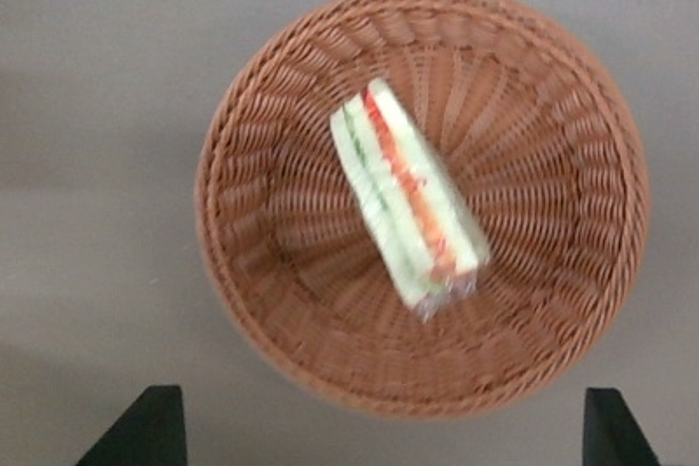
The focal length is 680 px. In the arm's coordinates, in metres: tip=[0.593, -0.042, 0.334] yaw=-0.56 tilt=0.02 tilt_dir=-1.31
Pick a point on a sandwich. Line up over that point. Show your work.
Sandwich: at (404, 199)
Going straight down, the gripper lands at: (409, 198)
Error right in the picture ≈ -0.003 m
Error up in the picture ≈ -0.002 m
Picture right, in the arm's axes = (cos(yaw), sin(yaw)) = (cos(-0.56), sin(-0.56)) = (0.847, -0.531)
Picture up, in the arm's axes = (-sin(yaw), cos(yaw)) = (0.531, 0.847)
Move = error right * picture right + error up * picture up = -0.003 * (0.847, -0.531) + (-0.002) * (0.531, 0.847) = (-0.004, 0.000) m
New position = tip + move = (0.593, -0.042) + (-0.004, 0.000) = (0.589, -0.042) m
Length of the move = sqrt((-0.004)^2 + 0.000^2) = 0.004 m
Already lined up (within 0.02 m)? 0.004 < 0.02, so yes
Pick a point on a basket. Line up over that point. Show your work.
Basket: at (575, 278)
Going straight down, the gripper lands at: (409, 198)
Error right in the picture ≈ 0.114 m
Error up in the picture ≈ -0.075 m
Picture right, in the arm's axes = (cos(yaw), sin(yaw)) = (cos(-0.56), sin(-0.56)) = (0.847, -0.531)
Picture up, in the arm's axes = (-sin(yaw), cos(yaw)) = (0.531, 0.847)
Move = error right * picture right + error up * picture up = 0.114 * (0.847, -0.531) + (-0.075) * (0.531, 0.847) = (0.057, -0.124) m
New position = tip + move = (0.593, -0.042) + (0.057, -0.124) = (0.650, -0.166) m
Length of the move = sqrt(0.057^2 + (-0.124)^2) = 0.136 m
Already lined up (within 0.02 m)? 0.136 >= 0.02, so no
